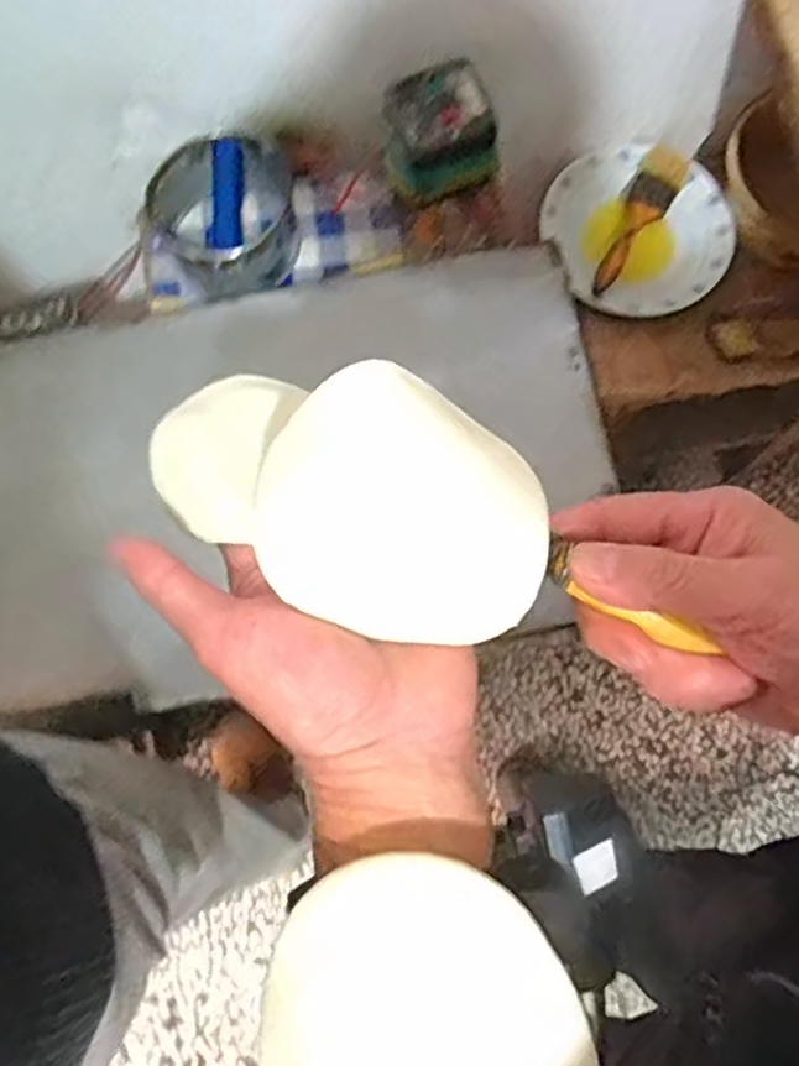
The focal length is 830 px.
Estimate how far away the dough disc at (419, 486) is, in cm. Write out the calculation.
Edges: (256, 503), (548, 503)
Physical size across the line of sight ≈ 10.9 cm
Size in the image = 548 - 256 = 292 px
Distance from the camera = focal length * physical size / size in the image = 830 * 10.9 / 292 = 31.0 cm
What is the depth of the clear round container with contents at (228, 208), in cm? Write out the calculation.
Edges: (217, 136), (217, 301)
Physical size across the line of sight ≈ 15.4 cm
Size in the image = 301 - 136 = 165 px
Distance from the camera = focal length * physical size / size in the image = 830 * 15.4 / 165 = 77.5 cm
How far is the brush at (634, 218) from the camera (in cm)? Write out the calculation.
Edges: (678, 152), (593, 294)
Physical size across the line of sight ≈ 17.7 cm
Size in the image = sqrt((678 - 593)^2 + (294 - 152)^2) = 165 px
Distance from the camera = focal length * physical size / size in the image = 830 * 17.7 / 165 = 89.0 cm
